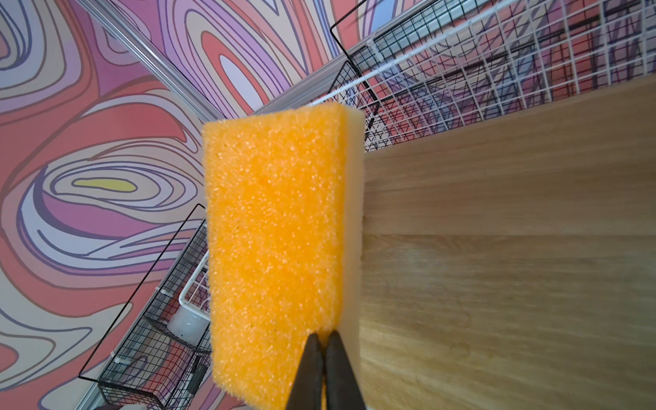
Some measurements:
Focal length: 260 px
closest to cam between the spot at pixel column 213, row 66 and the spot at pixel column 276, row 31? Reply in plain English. The spot at pixel column 276, row 31, it seems.
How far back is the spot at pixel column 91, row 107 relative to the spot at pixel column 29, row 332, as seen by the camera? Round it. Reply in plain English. By about 3 in.
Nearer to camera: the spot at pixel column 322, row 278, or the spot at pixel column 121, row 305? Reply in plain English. The closer one is the spot at pixel column 322, row 278.
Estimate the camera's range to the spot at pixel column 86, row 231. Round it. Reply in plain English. 20 in.
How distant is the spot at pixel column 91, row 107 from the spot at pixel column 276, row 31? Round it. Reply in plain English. About 16 in, straight-line.
